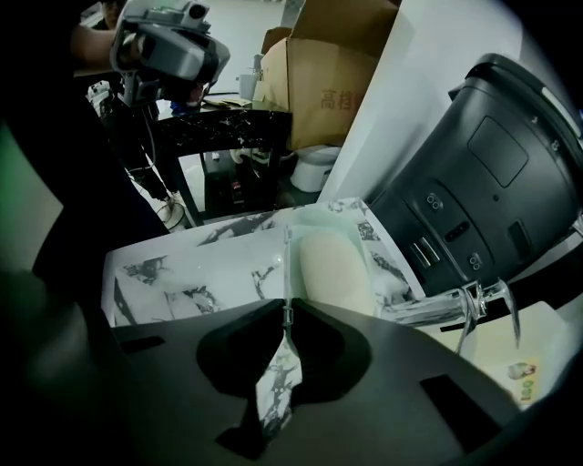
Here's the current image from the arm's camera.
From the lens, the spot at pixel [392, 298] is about 20 cm away.
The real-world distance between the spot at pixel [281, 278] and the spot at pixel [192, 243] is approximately 21 cm.
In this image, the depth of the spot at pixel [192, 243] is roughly 15 cm.
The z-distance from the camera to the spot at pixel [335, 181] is 62 cm.
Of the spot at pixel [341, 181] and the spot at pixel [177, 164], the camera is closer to the spot at pixel [177, 164].
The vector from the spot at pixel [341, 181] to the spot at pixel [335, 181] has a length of 4 cm.
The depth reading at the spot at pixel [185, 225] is 80 cm.
